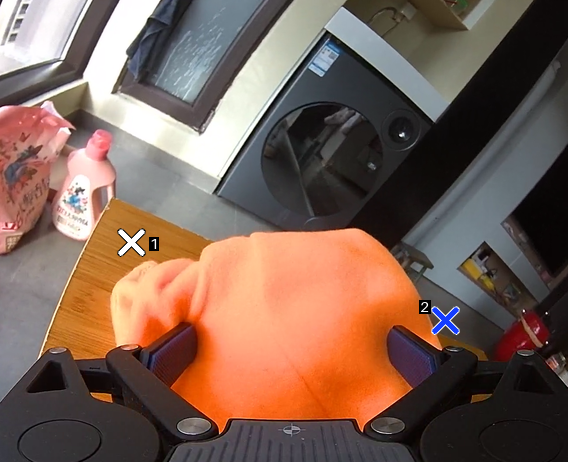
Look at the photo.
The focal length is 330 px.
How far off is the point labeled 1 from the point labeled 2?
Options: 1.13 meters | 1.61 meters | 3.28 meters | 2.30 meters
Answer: 2.30 meters
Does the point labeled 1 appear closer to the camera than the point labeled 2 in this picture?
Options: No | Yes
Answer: Yes
